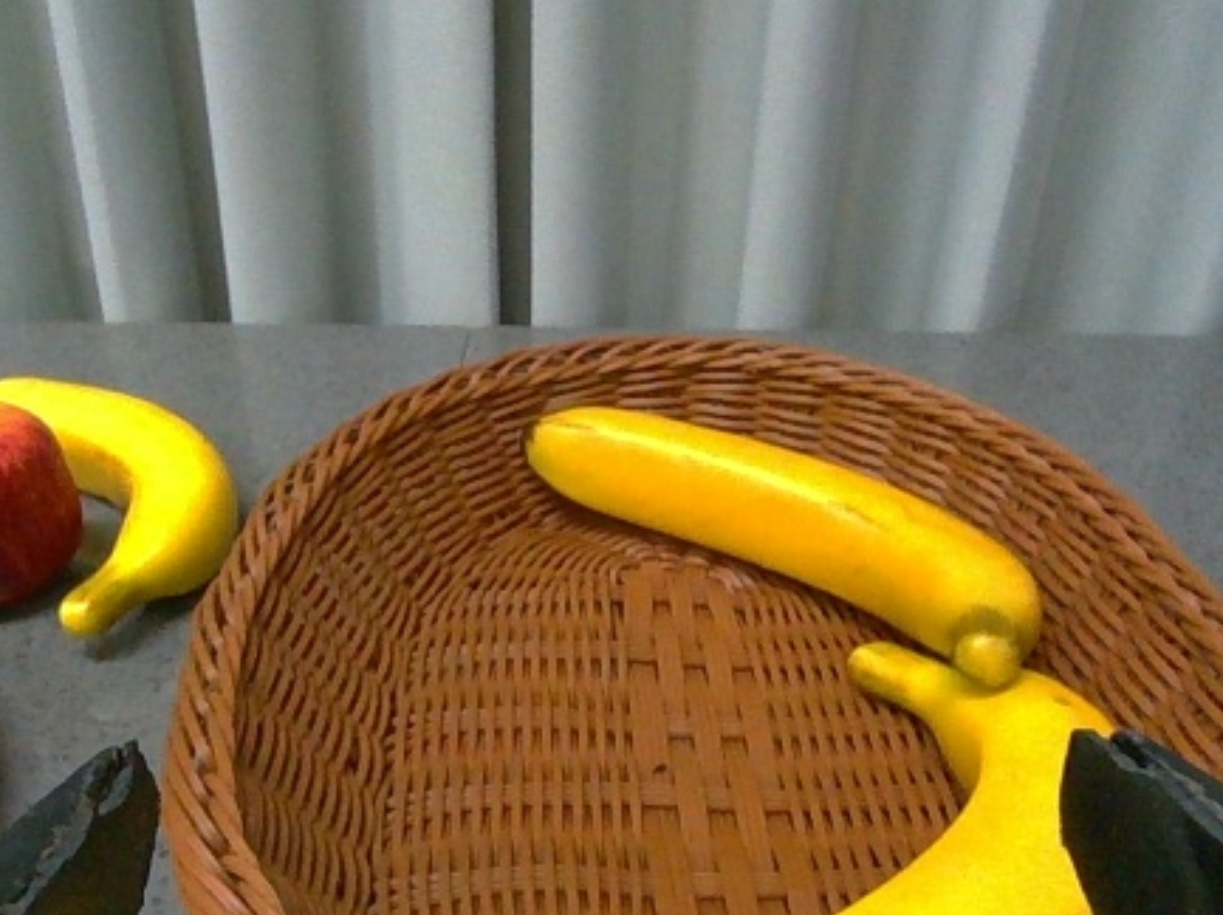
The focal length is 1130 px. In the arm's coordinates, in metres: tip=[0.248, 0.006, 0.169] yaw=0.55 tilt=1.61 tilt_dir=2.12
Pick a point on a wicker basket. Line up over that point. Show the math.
Wicker basket: pixel (430, 673)
Where the gripper would land: below the image
Error right in the image ~ -0.028 m
Error up in the image ~ 0.200 m
Image right, in the arm's axes = (cos(yaw), sin(yaw)) = (cos(0.55), sin(0.55)) = (0.853, 0.523)
Image up, in the arm's axes = (-sin(yaw), cos(yaw)) = (-0.523, 0.853)
Move = error right * image right + error up * image up = -0.028 * (0.853, 0.523) + 0.200 * (-0.523, 0.853) = (-0.128, 0.156) m
Target = tip + move = (0.248, 0.006) + (-0.128, 0.156) = (0.120, 0.162) m
Distance to move = sqrt((-0.128)**2 + 0.156**2) = 0.202 m
Lined up to begin with (within 0.02 m)? 0.202 >= 0.02, so no
